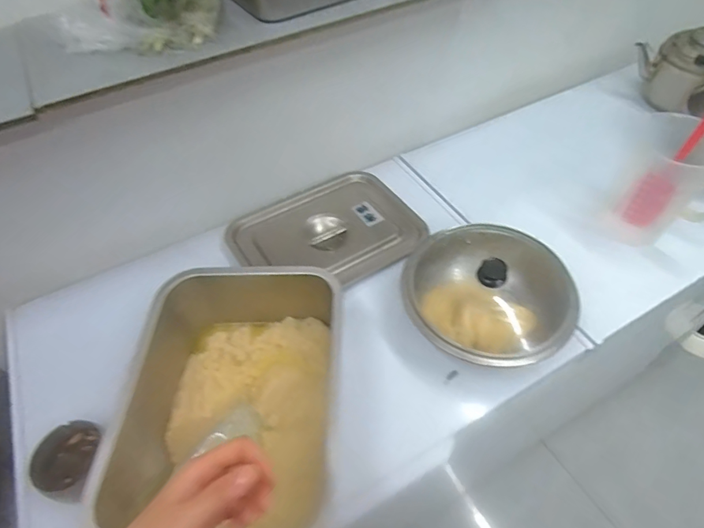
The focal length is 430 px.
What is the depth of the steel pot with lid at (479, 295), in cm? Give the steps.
Opposite edges: (401, 294), (579, 294)
Physical span ~ 28.1 cm
Apparent span = 579 - 401 = 178 px
Depth = focal length * physical span / apparent span = 430 * 28.1 / 178 = 67.9 cm
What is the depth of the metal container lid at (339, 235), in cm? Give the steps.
Opposite edges: (240, 265), (401, 199)
Physical span ~ 33.9 cm
Apparent span = sqrt((401 - 240)**2 + (265 - 199)**2) = 174 px
Depth = focal length * physical span / apparent span = 430 * 33.9 / 174 = 83.8 cm
